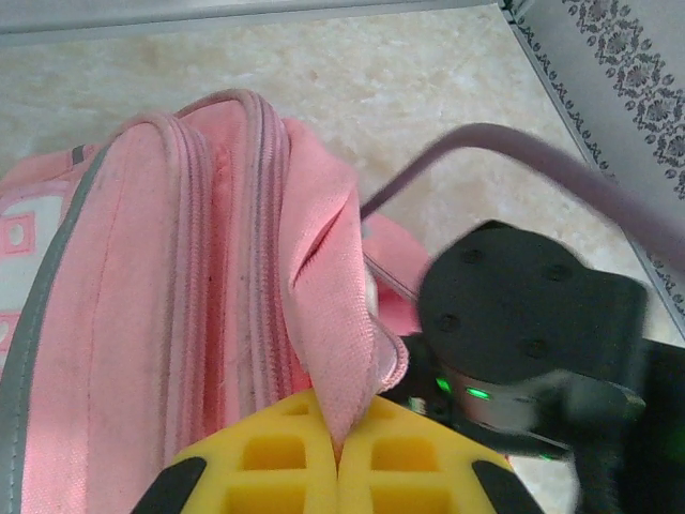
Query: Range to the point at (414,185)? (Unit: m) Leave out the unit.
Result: 0.522
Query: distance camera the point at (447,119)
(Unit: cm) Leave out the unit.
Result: 57.2
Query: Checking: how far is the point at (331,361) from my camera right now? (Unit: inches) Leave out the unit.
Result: 3.1
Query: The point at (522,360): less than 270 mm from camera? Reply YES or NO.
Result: YES.
